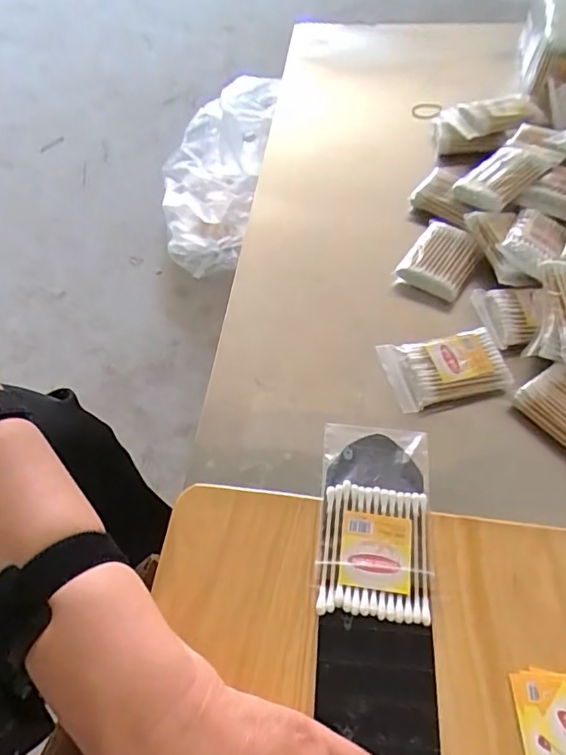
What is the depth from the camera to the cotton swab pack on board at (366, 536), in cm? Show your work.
Edges: (374, 428), (374, 617)
Physical size across the view ≈ 11.3 cm
Size in the image = 617 − 428 = 189 px
Focal length ≈ 540 px
Distance from the camera = focal length × physical size ÷ size in the image = 540 × 11.3 ÷ 189 = 32.3 cm
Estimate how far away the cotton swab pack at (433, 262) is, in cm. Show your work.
Edges: (459, 229), (421, 291)
Physical size across the view ≈ 6.9 cm
Size in the image = √((459 − 421)² + (291 − 229)²) = 73 px
Distance from the camera = focal length × physical size ÷ size in the image = 540 × 6.9 ÷ 73 = 51.0 cm
